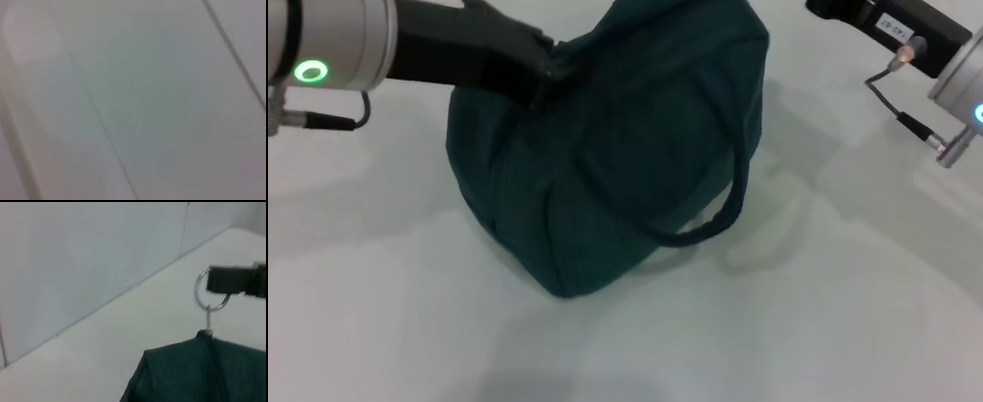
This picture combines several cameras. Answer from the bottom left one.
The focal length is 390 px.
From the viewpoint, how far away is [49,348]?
524mm

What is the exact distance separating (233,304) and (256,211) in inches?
16.10

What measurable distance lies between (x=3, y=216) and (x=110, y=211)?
0.16 m

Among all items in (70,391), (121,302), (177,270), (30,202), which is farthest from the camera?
(177,270)

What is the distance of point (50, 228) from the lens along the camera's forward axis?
1.479 feet

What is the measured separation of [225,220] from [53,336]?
475 mm

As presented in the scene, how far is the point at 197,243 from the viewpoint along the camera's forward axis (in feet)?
2.54

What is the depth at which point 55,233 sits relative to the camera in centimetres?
46.0

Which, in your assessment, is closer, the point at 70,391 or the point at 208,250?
the point at 70,391

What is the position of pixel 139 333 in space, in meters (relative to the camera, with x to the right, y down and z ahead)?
(0.009, 0.046, 0.562)

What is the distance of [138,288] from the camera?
25.75 inches

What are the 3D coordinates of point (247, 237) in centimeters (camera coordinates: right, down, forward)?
(24.3, -13.6, 83.4)

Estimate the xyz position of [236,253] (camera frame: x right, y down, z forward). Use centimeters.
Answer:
(20.5, -9.6, 77.5)

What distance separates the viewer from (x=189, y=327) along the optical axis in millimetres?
579

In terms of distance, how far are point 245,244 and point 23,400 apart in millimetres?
558

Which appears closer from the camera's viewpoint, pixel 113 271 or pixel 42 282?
pixel 42 282

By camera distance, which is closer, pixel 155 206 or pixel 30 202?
pixel 30 202

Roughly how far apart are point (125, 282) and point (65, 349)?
16.1cm

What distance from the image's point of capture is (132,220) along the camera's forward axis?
0.57 metres

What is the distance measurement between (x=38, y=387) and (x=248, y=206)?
65.0 centimetres

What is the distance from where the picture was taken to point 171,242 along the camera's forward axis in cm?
68.6

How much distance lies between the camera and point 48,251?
463 millimetres

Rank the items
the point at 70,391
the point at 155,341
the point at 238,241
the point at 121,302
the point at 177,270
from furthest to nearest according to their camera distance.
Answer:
the point at 238,241, the point at 177,270, the point at 121,302, the point at 155,341, the point at 70,391
